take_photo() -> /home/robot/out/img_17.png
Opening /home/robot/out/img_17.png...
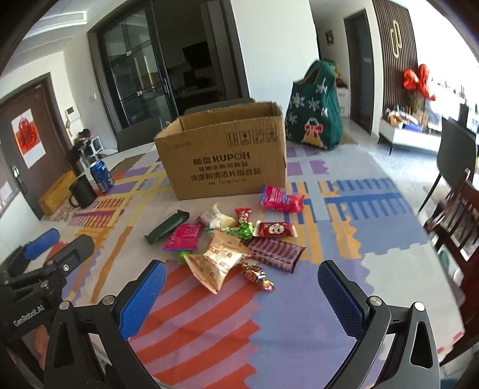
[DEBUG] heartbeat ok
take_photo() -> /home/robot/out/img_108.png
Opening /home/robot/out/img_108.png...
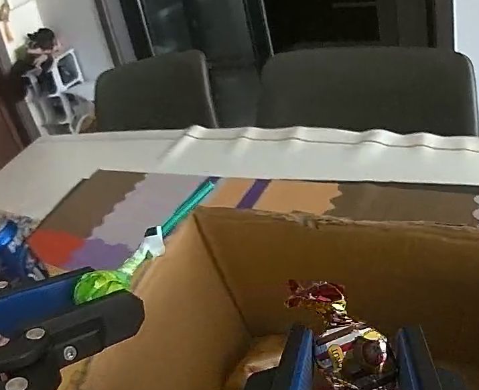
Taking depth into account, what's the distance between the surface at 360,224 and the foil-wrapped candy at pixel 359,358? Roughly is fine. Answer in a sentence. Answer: That's roughly 12 centimeters.
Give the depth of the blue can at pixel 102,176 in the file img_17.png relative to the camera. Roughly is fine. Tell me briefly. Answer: Roughly 48 centimeters.
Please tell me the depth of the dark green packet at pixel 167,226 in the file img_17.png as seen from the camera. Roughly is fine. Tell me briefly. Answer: Roughly 32 centimeters from the viewpoint.
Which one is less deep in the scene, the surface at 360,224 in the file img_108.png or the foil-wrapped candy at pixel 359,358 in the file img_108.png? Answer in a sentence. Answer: Pretty sure it's the foil-wrapped candy at pixel 359,358 in the file img_108.png.
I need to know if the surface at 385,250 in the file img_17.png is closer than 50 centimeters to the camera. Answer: yes
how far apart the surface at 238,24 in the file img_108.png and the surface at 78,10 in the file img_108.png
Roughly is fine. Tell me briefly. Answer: roughly 89 centimeters
